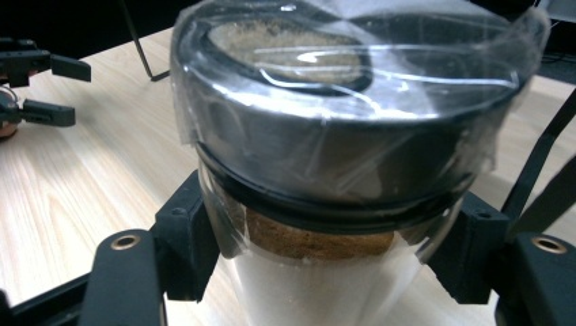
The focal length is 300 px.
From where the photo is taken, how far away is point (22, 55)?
0.350m

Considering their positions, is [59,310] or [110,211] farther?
[110,211]

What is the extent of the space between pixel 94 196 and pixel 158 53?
1.066 feet

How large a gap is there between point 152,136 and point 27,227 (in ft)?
0.492

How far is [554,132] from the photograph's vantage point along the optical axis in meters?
0.324

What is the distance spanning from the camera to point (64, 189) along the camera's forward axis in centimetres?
30.8

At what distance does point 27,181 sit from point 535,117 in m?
0.591

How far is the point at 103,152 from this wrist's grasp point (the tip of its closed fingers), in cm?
32.8

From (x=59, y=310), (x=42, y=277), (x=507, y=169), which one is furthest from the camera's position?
(x=507, y=169)

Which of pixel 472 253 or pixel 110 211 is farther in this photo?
pixel 110 211

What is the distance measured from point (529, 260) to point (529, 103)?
42.5 centimetres

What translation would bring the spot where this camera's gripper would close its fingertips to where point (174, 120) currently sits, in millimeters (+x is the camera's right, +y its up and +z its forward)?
(-156, 62, 272)

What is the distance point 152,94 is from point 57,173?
0.164m

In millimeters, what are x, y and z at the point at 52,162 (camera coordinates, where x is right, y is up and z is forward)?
(-272, 0, 339)

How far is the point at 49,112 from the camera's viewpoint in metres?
0.309

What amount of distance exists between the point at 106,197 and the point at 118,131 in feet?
0.365

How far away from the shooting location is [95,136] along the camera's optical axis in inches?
14.59

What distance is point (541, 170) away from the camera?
0.289 meters

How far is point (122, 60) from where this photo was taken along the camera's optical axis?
517 mm

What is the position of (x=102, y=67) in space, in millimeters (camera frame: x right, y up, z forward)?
(-318, 165, 505)

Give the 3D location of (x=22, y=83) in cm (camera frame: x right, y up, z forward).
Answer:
(-32.9, 9.9, 36.5)

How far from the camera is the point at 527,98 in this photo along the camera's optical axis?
389mm

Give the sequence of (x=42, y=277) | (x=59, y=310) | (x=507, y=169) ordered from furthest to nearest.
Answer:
1. (x=507, y=169)
2. (x=42, y=277)
3. (x=59, y=310)

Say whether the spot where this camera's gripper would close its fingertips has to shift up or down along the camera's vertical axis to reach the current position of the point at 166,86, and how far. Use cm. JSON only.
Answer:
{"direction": "up", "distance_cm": 12.2}

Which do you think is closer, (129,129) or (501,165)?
(501,165)

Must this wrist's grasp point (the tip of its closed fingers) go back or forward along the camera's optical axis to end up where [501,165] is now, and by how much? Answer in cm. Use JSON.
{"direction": "forward", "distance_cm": 19.1}

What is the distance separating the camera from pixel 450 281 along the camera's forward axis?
0.080 metres
